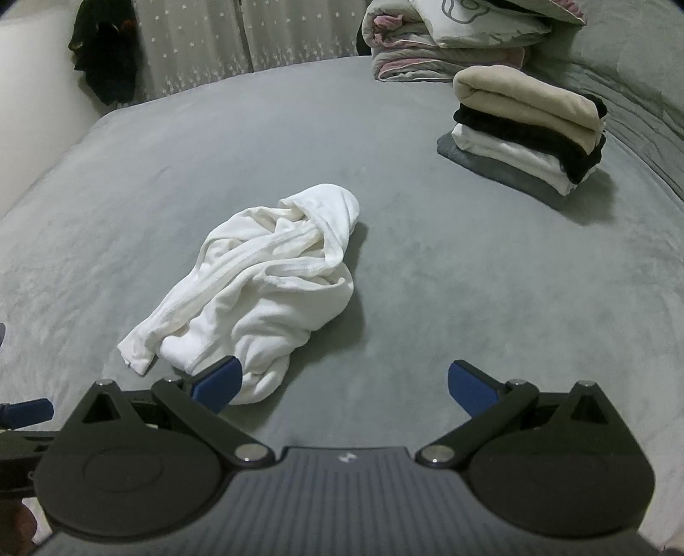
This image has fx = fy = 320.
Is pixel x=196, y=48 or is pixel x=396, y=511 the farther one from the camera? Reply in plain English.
Pixel x=196, y=48 is more distant.
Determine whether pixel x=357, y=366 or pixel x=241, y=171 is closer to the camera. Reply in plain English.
It's pixel x=357, y=366.
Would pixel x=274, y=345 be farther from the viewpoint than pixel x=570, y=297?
No.
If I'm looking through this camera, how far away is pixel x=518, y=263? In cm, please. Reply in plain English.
The depth is 26.7 cm.
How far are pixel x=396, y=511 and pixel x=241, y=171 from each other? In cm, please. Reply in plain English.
Roughly 48.4 cm.
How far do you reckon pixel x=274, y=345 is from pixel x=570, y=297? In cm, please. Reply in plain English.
About 25.1 cm.
